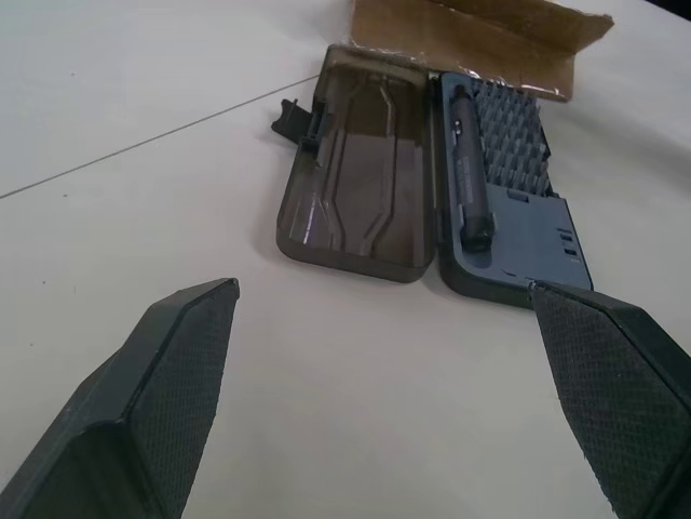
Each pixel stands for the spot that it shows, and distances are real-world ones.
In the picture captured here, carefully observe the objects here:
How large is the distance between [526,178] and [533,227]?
4.1cm

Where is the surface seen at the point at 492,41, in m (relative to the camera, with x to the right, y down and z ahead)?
(0.127, -0.190, 0.365)

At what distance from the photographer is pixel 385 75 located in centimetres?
32.0

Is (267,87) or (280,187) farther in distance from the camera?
(267,87)

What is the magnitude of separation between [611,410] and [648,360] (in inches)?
0.51

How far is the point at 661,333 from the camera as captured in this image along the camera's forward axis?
0.228 ft

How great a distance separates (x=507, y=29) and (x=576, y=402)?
37.7 cm

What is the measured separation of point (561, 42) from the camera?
14.37 inches

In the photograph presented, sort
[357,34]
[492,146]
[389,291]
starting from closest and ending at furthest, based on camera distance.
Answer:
[389,291] → [492,146] → [357,34]

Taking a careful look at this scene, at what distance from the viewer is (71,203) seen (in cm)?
20.2

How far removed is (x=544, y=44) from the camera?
372mm

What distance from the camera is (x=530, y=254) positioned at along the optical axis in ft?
0.731

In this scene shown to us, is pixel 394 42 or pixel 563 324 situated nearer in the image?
pixel 563 324

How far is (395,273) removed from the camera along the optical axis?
0.212 meters

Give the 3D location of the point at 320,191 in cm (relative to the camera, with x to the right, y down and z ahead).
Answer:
(-1.4, -3.8, 23.3)

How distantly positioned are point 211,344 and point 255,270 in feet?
0.395

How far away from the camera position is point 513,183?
258mm

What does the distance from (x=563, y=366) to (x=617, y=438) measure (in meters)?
0.019

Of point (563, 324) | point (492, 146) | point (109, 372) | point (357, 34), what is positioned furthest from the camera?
point (357, 34)

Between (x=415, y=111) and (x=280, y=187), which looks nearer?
(x=280, y=187)

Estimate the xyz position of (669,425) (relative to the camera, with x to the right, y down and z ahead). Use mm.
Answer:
(46, 23, 60)

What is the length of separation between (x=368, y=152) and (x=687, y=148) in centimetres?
30.3

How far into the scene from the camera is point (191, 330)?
7.4cm
